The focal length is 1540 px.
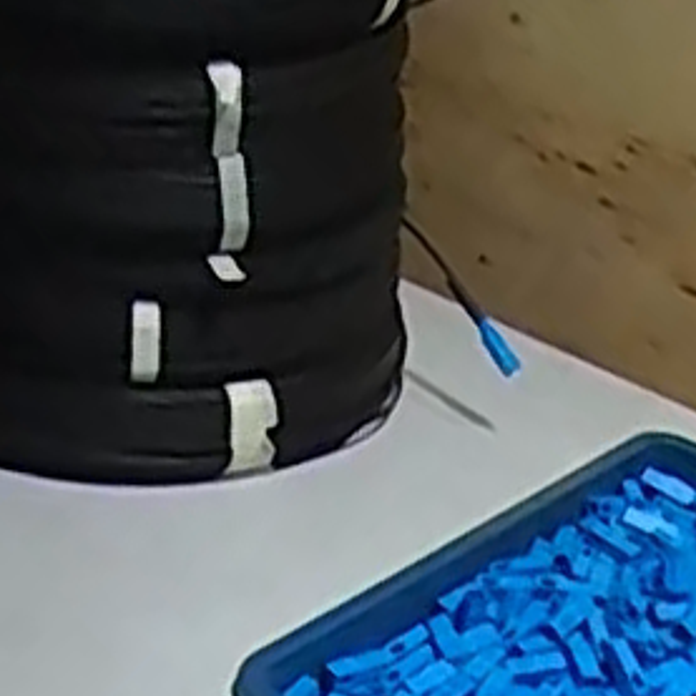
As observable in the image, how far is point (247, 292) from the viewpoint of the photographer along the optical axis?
0.737 metres

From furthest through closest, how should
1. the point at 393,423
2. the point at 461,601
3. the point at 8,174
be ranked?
the point at 393,423 > the point at 8,174 > the point at 461,601

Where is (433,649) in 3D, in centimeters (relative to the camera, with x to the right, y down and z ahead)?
(3.4, 12.3, 64.2)

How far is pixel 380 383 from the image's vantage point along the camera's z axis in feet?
2.765

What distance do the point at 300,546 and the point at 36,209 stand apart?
20.4cm

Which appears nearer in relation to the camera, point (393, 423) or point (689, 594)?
point (689, 594)

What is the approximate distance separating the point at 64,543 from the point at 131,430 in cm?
7.6

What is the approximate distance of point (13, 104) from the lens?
71.3 centimetres

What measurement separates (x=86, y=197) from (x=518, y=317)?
0.503 m

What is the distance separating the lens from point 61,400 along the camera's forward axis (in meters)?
0.729

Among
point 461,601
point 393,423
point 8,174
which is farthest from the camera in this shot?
point 393,423

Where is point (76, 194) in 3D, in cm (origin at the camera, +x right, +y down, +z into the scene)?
(-12.8, -7.2, 71.5)

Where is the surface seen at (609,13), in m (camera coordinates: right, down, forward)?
(0.169, -0.217, 1.007)

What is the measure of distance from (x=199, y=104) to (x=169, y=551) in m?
0.204

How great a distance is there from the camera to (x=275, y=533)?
29.01 inches

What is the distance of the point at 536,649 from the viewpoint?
65.3cm

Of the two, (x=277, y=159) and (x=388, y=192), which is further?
(x=388, y=192)

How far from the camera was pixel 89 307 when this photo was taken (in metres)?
0.724

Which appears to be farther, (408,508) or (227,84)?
(408,508)

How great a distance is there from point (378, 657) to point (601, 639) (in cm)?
9.8

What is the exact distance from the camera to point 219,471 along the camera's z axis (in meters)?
0.762

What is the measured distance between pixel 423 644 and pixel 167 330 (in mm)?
198

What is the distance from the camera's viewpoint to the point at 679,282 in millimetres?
1043
